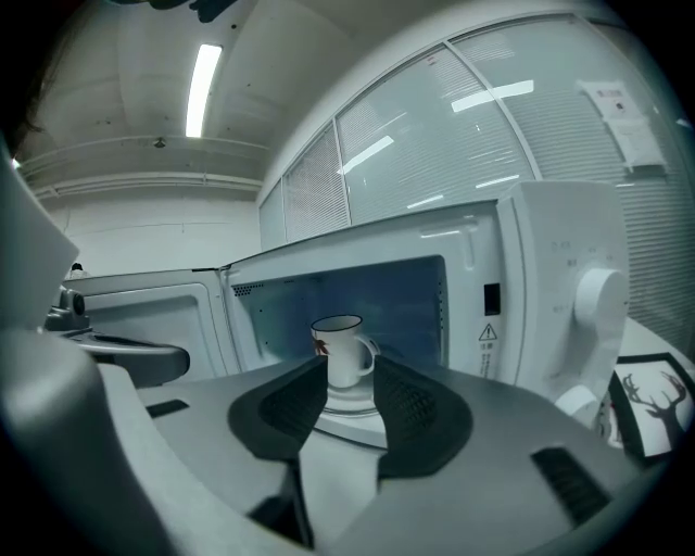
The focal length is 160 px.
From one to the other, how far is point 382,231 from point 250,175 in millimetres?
3494

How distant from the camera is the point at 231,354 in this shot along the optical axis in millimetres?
212

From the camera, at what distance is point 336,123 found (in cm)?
114.0

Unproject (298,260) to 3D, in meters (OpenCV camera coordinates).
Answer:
(-0.049, -0.016, 0.160)

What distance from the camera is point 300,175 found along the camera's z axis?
1.603 m

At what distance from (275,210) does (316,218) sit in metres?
1.075

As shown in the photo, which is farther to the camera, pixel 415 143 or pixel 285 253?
pixel 415 143

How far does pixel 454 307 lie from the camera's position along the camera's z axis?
103 mm

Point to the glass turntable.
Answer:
(350, 401)

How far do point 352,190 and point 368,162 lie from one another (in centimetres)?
22.7

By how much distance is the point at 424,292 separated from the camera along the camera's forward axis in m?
0.339

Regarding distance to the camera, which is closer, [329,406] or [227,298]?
[329,406]

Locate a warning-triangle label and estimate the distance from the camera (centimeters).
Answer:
(489, 331), 9.2 centimeters

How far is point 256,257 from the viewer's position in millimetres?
188

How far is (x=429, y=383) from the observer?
0.061 metres

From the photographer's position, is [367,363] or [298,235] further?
[298,235]

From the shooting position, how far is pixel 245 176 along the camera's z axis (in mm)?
2438

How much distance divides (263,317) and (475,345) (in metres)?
0.326

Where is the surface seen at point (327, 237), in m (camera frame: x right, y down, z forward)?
(-0.018, -0.035, 0.143)

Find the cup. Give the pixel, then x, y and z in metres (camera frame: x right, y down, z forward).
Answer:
[344,350], at (-0.003, 0.096, 0.202)
